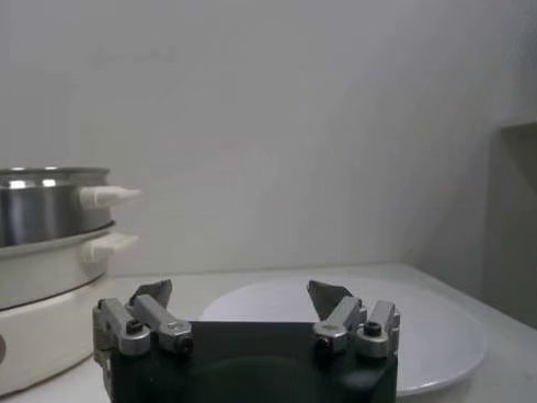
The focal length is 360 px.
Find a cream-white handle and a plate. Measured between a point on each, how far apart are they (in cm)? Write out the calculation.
Cream-white handle: pixel (96, 196), depth ≈ 39.3 cm
Plate: pixel (443, 350), depth ≈ 36.2 cm
Difference in the image plane ≈ 39.5 cm
Depth difference = 39.3 − 36.2 = 3.1 cm
Straight-line distance = √(difference in the image plane² + depth difference²) = √(39.5² + 3.1²) = 39.6 cm
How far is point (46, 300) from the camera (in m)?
0.366
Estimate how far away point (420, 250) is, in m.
0.782
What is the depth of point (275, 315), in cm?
49.5
